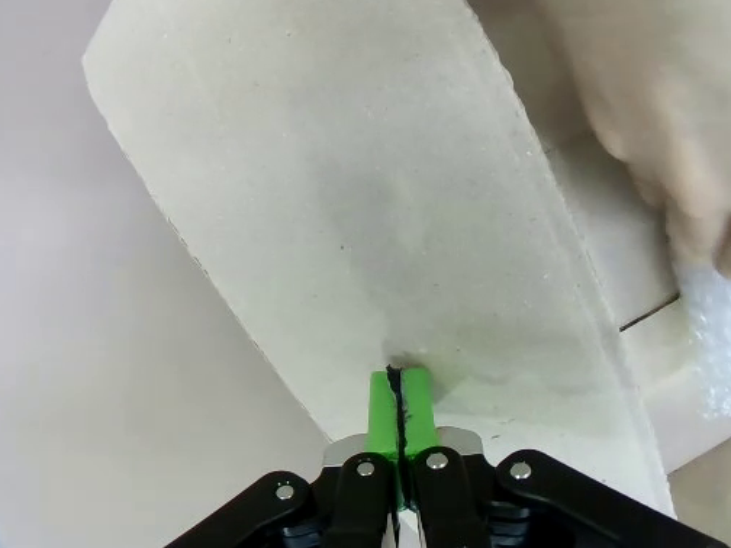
<question>how far apart the surface at (186, 152) and the surface at (593, 239)
Report lengths in inches.</question>
<answer>About 6.3 inches</answer>
<question>Which is closest to the camera between the surface at (593, 239) and the surface at (392, 345)?</question>
<answer>The surface at (392, 345)</answer>
<question>Give the depth of the surface at (338, 326) relative to the camera. Report lengths in inches.</question>
<answer>About 6.2 inches</answer>
